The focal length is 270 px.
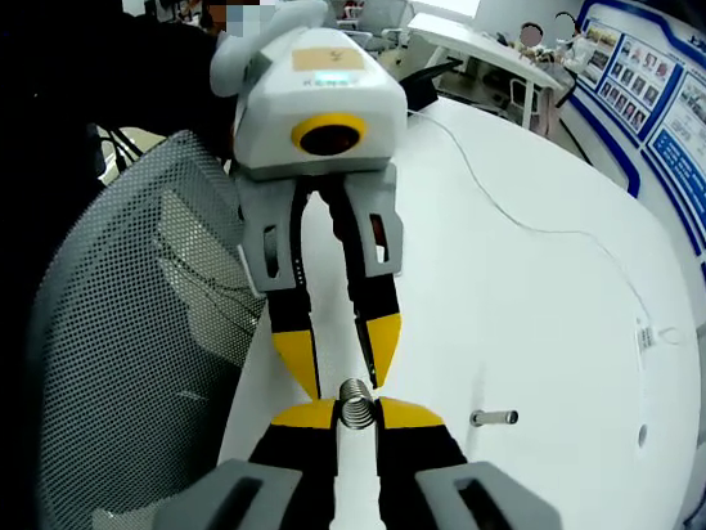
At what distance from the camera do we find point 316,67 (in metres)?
0.075

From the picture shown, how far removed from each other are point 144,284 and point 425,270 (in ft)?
0.874

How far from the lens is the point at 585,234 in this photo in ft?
1.170

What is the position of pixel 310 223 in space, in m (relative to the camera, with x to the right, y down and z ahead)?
(-0.049, -0.048, 0.307)

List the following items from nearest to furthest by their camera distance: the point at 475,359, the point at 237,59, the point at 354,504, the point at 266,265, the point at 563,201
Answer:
the point at 237,59, the point at 266,265, the point at 354,504, the point at 475,359, the point at 563,201

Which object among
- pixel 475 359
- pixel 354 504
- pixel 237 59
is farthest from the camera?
pixel 475 359

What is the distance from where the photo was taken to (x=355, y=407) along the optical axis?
0.362 feet

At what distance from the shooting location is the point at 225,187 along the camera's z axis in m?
0.207

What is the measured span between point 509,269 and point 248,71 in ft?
1.086

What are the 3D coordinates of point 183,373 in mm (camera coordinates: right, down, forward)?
(-146, 92, 187)

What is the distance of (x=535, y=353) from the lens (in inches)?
9.61

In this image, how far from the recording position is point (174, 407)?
17.1 cm

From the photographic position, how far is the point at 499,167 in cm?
41.0

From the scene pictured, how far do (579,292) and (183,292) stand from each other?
47.8 centimetres

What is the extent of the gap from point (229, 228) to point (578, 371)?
1.392ft

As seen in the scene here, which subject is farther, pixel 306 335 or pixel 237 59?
pixel 306 335

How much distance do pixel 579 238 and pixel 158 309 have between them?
22.70 inches

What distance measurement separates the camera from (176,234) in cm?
18.0

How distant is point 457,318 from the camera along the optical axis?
0.261 meters

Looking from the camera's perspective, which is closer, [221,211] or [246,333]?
[221,211]

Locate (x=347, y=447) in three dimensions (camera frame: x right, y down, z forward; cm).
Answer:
(-0.5, 15.3, 19.2)

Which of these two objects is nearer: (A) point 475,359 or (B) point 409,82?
(A) point 475,359

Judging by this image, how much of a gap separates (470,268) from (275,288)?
237mm
